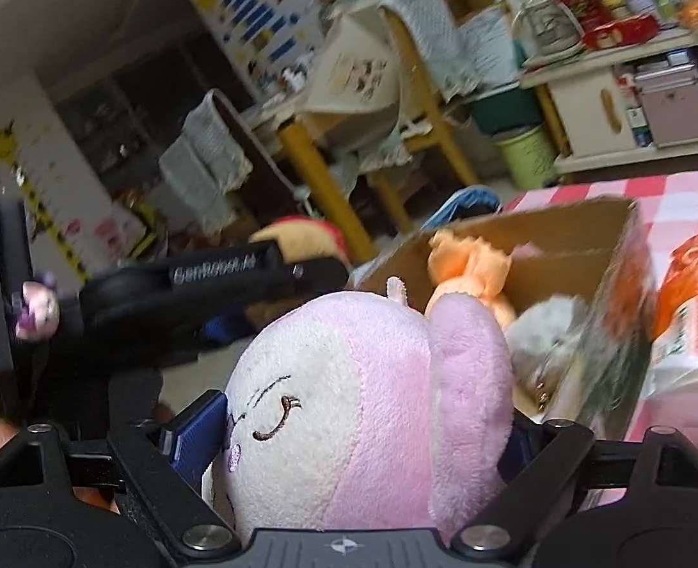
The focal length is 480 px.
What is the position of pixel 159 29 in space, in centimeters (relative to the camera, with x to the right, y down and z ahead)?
(-180.4, -241.0, 380.2)

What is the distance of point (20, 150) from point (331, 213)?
2837 mm

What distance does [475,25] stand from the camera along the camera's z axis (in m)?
1.563

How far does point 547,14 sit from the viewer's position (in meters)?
1.256

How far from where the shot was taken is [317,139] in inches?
69.29

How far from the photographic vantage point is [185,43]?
3.999 m

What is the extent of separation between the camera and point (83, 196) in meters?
3.225

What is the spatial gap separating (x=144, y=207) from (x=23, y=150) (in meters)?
1.135

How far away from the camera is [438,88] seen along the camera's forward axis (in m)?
1.485

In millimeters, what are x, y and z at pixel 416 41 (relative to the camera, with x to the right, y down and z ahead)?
(217, -783, 1388)

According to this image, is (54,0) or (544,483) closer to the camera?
(544,483)

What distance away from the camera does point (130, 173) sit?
376.8cm

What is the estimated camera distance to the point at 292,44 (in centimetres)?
239.2

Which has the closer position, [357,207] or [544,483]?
[544,483]

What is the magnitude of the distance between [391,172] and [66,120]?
127.94 inches

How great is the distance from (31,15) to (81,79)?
1349 millimetres

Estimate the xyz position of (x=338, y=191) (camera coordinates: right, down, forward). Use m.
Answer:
(-0.038, -0.339, 1.733)

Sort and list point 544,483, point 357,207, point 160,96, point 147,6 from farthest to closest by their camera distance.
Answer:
point 160,96 → point 147,6 → point 357,207 → point 544,483

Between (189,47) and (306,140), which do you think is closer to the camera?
(306,140)

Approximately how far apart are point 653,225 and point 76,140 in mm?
4301

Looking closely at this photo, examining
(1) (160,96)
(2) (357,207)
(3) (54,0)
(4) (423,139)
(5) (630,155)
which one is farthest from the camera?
(1) (160,96)

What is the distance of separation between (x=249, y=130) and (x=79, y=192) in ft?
7.564

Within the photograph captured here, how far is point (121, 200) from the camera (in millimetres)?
3416
